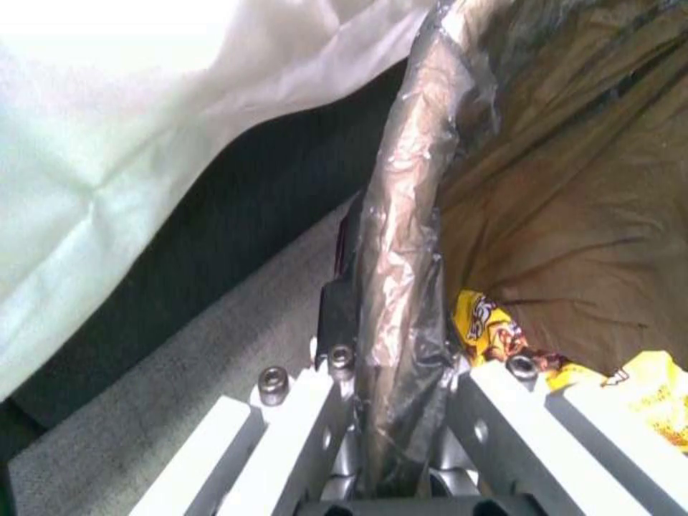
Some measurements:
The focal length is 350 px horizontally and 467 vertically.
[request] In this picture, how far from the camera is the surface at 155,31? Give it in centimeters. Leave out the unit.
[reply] 9.1
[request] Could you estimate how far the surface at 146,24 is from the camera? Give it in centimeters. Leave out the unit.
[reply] 8.9
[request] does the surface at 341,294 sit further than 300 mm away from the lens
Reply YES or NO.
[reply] NO
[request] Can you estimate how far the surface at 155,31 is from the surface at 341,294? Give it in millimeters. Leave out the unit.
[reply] 79
